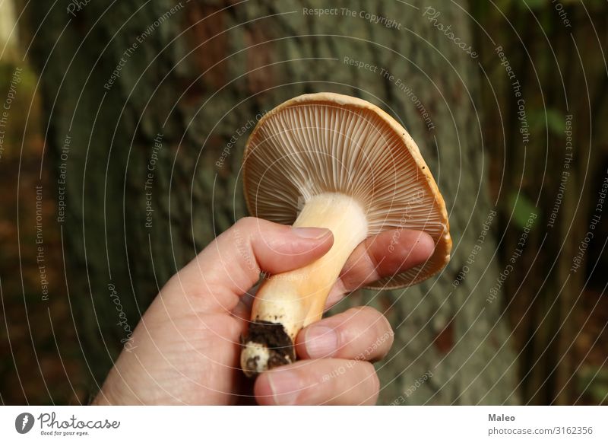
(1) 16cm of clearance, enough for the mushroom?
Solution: Yes.
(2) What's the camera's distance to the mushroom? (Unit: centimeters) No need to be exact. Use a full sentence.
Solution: The distance from the camera to the mushroom is 29cm.
